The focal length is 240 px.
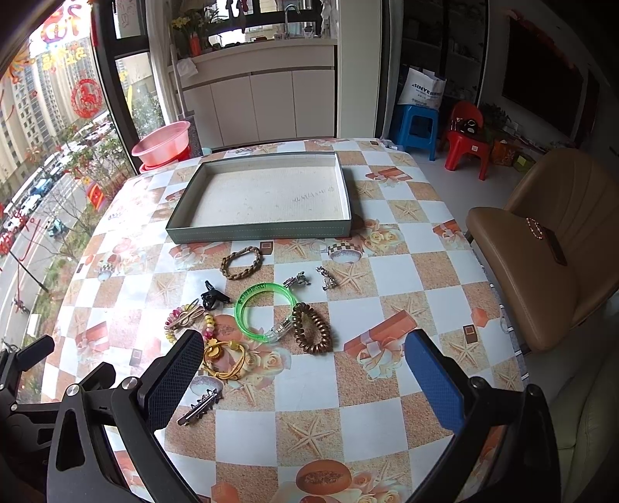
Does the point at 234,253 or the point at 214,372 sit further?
the point at 234,253

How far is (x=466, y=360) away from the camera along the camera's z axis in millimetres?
221

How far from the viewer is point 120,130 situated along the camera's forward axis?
0.95 meters

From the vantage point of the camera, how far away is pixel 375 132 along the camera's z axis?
147.9cm

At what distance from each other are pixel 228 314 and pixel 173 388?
8.33 inches

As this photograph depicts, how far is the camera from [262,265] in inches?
12.88

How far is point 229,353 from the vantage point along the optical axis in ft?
0.82

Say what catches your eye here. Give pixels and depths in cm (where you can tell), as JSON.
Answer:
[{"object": "green bangle", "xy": [265, 311]}, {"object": "brown chain bracelet", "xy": [241, 263]}, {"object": "metal barrette", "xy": [199, 406], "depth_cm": 20.8}, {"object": "empty grey tray", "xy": [259, 233], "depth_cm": 34.3}, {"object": "brown coil tie", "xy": [312, 329]}, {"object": "yellow hair tie", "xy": [224, 358]}]

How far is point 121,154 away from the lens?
41.47 inches

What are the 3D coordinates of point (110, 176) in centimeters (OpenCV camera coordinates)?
(-113.0, -51.6, 98.5)

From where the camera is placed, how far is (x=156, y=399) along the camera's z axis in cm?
6.2

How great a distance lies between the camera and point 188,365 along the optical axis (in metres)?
0.09

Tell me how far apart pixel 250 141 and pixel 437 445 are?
195.1cm

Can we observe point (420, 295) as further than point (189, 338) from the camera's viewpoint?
Yes

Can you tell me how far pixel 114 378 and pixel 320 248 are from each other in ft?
0.97

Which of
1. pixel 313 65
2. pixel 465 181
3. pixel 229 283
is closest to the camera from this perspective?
pixel 229 283

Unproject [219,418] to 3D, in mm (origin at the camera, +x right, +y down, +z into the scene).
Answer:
(-89, 165, 204)

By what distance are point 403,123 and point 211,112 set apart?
55.53 inches
